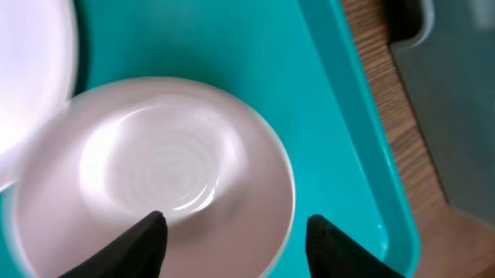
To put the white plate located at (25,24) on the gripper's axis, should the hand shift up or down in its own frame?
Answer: Move the gripper up.
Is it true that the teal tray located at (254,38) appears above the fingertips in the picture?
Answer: Yes.
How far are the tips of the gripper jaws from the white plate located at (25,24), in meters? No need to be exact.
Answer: It measures 0.13 meters.
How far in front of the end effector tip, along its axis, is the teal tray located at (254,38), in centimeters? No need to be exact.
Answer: Something like 9 centimeters.
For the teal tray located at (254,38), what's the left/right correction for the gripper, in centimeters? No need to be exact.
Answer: About 1 centimeter to the right.
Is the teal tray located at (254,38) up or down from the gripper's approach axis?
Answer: It's up.
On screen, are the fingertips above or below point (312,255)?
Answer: The fingertips appear above point (312,255) in the image.
